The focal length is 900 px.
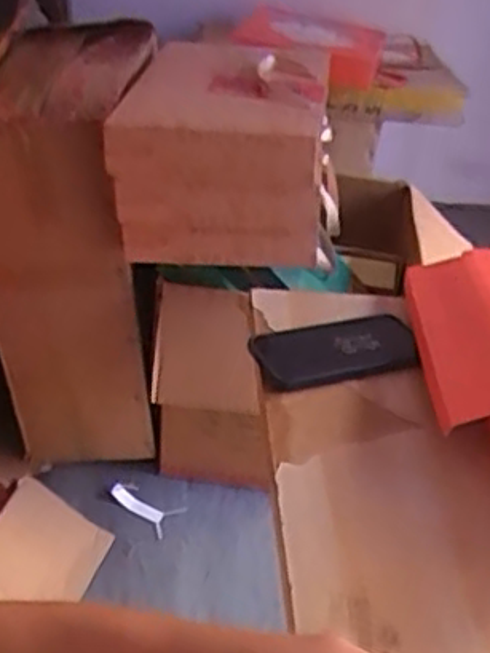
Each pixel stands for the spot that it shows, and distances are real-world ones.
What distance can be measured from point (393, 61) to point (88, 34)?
1.274 m

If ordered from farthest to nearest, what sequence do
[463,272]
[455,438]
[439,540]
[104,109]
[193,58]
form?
[193,58] → [104,109] → [463,272] → [455,438] → [439,540]

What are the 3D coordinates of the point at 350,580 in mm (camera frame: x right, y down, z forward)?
(74, 178, 619)

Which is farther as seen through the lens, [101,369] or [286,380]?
[101,369]

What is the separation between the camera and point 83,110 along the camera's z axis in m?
1.484

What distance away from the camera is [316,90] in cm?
161.6

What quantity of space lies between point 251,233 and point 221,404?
12.08 inches

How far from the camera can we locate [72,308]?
1644mm

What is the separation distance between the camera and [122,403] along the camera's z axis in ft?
5.742

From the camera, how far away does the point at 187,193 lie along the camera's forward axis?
4.752 feet

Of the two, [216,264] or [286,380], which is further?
[216,264]

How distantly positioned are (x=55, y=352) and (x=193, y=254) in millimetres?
371

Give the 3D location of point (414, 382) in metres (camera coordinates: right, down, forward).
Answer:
(0.157, 0.052, 0.826)

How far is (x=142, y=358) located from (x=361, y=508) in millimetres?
1023

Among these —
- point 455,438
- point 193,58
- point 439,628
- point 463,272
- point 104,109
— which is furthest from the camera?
point 193,58

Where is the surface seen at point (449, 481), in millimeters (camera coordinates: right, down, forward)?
(167, 126, 723)

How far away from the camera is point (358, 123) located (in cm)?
265.1

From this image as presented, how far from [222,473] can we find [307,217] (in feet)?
1.944

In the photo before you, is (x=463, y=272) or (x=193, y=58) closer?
(x=463, y=272)

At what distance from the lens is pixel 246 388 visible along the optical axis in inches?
61.82

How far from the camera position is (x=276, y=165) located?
140.6cm

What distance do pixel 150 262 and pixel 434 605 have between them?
1056 millimetres

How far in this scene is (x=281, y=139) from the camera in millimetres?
1379
